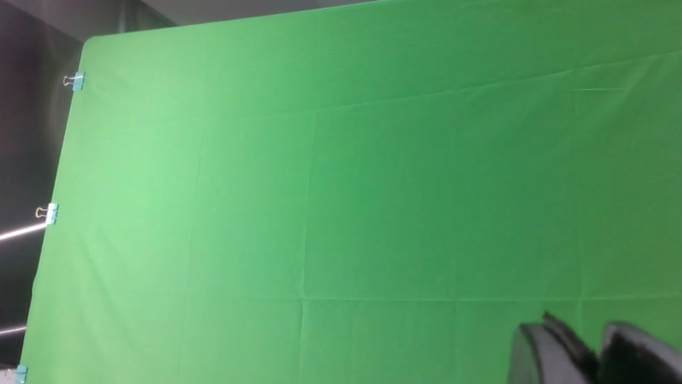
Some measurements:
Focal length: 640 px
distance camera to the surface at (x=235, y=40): 72.9 cm
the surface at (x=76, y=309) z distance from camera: 74.7 cm
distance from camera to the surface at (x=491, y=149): 57.0 cm
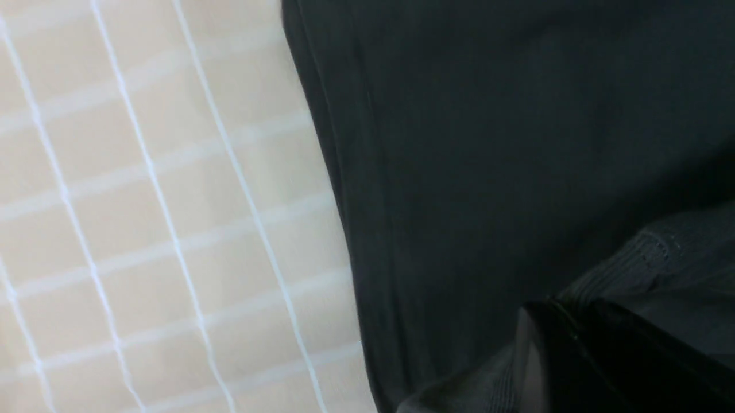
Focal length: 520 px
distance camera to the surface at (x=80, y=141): 26.9 cm
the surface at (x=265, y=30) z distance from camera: 25.4 cm
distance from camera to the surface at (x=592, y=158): 23.4 cm
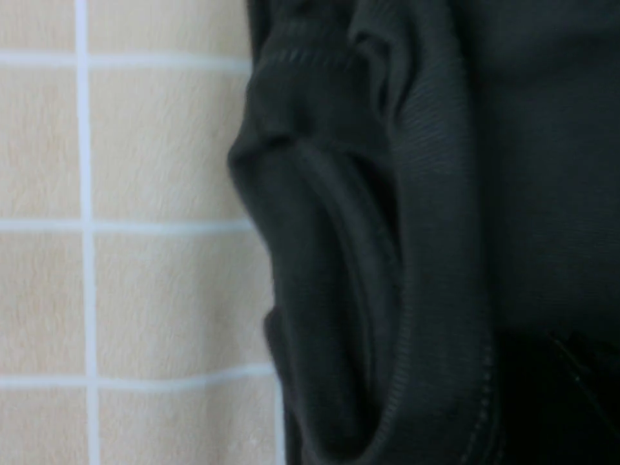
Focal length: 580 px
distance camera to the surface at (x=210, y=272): 14.0 cm
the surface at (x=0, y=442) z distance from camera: 13.9 cm
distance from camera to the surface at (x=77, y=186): 13.5 cm
